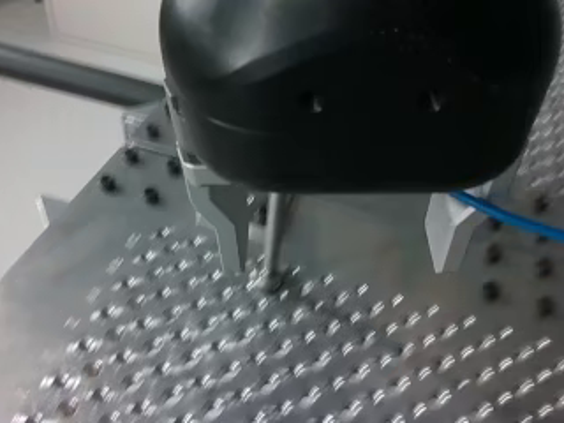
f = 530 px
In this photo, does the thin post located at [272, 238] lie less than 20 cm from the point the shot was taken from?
no
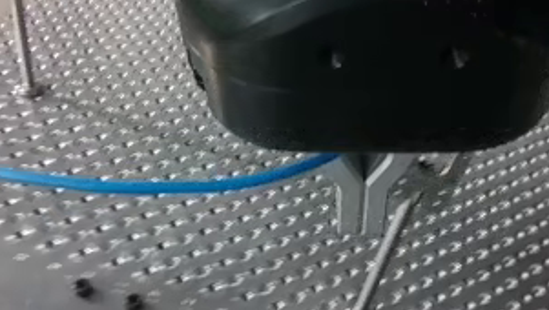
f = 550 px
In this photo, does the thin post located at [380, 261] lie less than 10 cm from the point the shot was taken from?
no
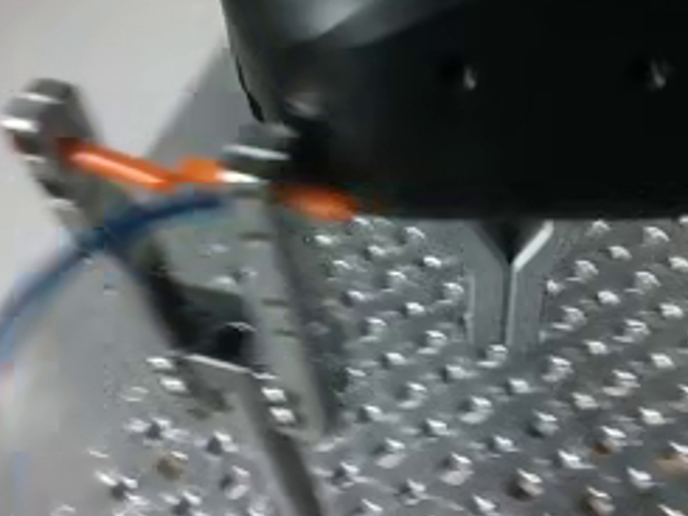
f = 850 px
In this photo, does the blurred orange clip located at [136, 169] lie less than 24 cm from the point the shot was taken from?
yes
